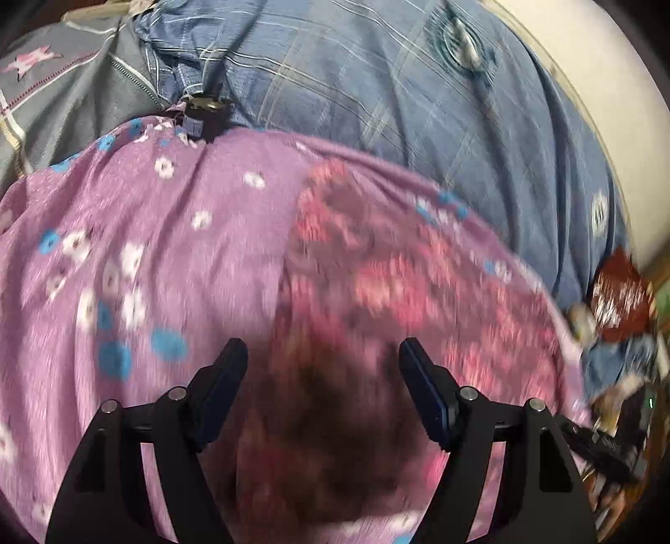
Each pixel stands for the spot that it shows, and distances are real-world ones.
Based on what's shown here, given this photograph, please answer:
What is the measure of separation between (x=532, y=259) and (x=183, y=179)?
552 millimetres

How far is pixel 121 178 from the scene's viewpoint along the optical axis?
160 millimetres

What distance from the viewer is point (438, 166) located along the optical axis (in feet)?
1.036

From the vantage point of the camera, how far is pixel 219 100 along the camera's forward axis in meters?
0.275

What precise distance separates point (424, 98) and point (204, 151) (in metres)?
0.299

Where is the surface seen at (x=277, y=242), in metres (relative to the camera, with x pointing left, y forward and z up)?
(0.031, 0.181, 0.022)

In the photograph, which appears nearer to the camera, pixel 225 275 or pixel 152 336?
pixel 152 336

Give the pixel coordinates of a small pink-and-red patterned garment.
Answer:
(377, 272)

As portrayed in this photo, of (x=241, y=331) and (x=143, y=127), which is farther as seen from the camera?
(x=143, y=127)

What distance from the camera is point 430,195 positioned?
0.980 feet

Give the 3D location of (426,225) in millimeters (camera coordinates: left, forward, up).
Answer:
(-103, 236, 48)

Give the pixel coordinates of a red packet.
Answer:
(620,297)

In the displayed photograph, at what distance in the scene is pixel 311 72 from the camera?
0.268m

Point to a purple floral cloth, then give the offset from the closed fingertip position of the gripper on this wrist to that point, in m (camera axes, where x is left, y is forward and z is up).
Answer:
(147,251), offset (0.114, 0.010, 0.049)

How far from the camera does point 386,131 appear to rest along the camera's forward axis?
0.304 m

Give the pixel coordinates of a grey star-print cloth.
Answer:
(63, 92)

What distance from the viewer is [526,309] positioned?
0.239 meters

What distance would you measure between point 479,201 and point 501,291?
0.173 m

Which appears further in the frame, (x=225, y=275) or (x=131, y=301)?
(x=225, y=275)

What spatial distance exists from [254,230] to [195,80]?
271 millimetres

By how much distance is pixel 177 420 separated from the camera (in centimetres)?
5.7
